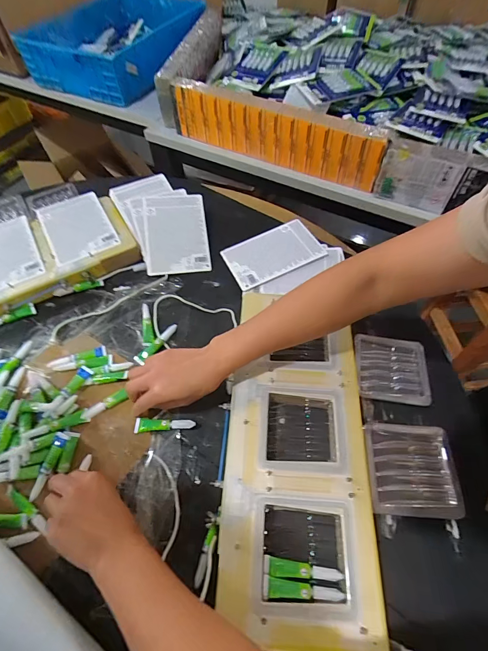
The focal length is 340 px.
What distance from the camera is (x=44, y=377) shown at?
499mm

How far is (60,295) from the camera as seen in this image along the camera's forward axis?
59.3 cm

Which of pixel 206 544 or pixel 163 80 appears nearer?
pixel 206 544

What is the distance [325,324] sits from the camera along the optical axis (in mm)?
410

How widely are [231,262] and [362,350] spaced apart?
0.282 metres

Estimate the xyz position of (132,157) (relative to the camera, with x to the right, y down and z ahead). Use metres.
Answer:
(-0.561, -0.842, 1.710)

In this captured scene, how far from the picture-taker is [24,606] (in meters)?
0.311

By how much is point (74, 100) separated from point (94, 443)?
1.069 meters

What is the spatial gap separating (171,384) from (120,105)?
0.927 meters

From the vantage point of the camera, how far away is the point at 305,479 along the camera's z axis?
405mm

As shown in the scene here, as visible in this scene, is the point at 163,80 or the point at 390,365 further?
the point at 163,80

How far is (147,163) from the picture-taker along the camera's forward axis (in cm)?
171.5

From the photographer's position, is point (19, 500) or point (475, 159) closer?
point (19, 500)

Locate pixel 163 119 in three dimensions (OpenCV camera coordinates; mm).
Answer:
(-210, -539, 893)

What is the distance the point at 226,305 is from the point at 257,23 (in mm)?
1019

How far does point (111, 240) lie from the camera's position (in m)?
0.622

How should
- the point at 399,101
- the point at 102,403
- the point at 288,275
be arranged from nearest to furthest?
the point at 102,403 → the point at 288,275 → the point at 399,101

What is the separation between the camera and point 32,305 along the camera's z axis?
0.582 metres

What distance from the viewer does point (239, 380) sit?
1.560 ft

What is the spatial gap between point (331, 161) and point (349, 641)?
0.764 m

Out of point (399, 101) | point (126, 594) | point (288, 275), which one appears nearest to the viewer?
point (126, 594)

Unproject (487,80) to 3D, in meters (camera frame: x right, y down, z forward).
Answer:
(0.591, -0.595, 0.829)

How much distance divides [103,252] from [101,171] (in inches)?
43.00
